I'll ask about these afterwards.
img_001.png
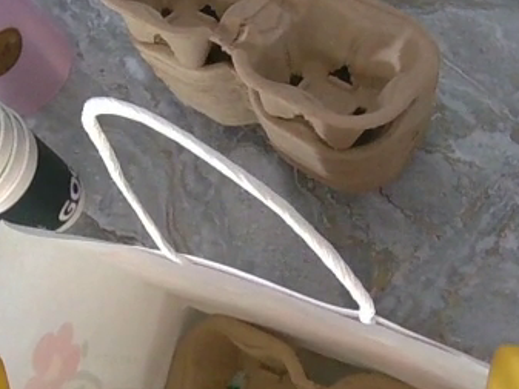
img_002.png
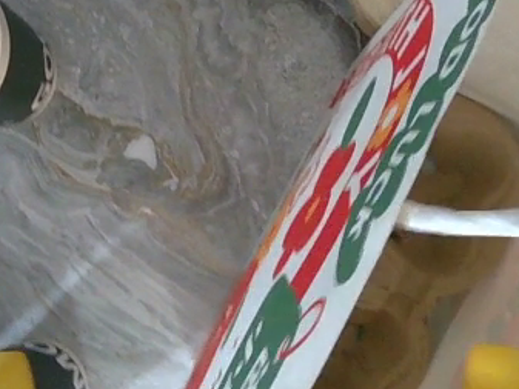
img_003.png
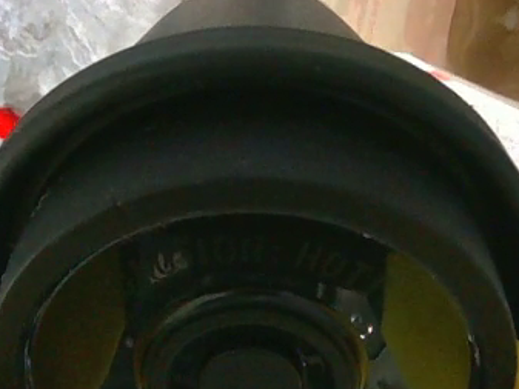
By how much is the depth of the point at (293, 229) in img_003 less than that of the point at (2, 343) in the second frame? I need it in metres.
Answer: 0.304 m
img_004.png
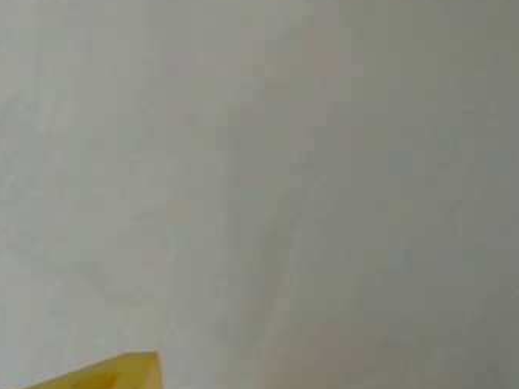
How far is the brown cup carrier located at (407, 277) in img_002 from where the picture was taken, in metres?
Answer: around 0.326 m
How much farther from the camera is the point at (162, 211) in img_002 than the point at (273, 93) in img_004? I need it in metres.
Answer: 0.269 m
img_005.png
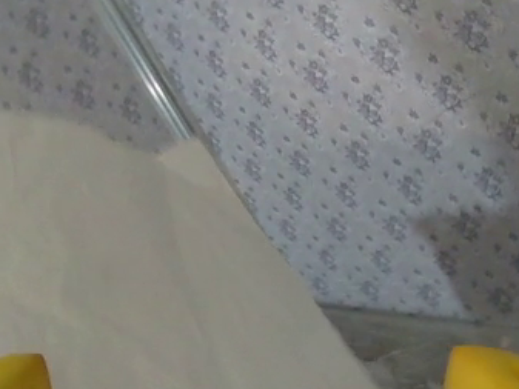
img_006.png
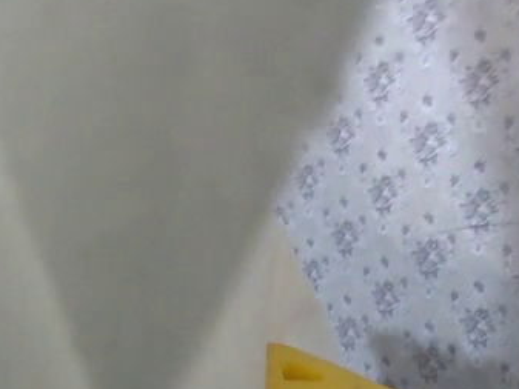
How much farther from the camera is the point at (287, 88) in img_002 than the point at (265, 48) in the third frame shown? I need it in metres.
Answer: 0.291 m
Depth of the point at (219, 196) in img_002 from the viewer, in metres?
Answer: around 0.371 m
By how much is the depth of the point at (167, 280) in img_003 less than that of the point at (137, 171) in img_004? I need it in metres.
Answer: 0.052 m
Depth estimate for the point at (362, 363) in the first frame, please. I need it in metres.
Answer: around 0.368 m
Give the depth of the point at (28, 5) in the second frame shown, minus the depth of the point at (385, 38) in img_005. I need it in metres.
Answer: -0.343 m
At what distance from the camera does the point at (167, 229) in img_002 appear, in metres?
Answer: around 0.372 m
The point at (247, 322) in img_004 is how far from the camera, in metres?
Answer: around 0.112 m
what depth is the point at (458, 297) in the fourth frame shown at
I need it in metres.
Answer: around 0.076 m
